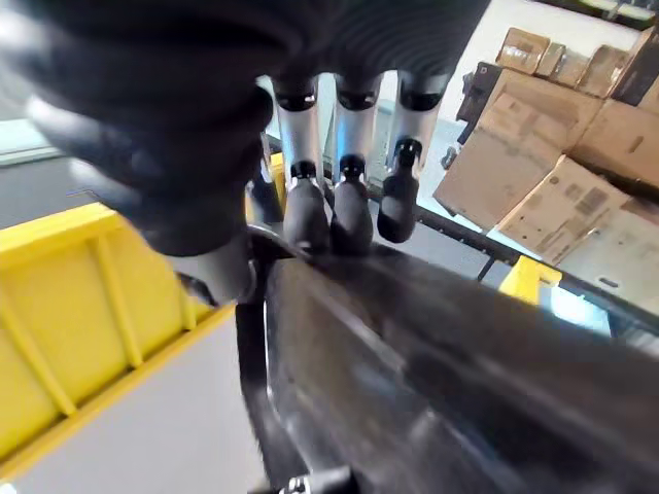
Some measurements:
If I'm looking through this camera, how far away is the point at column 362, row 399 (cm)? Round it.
10 cm

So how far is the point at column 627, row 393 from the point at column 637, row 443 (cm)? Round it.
1 cm

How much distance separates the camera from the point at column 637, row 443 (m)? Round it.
0.06 m

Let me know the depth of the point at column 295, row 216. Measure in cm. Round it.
12 cm

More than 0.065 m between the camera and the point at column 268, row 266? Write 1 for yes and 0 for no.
1

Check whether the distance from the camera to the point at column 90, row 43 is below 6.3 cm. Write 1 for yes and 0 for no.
1

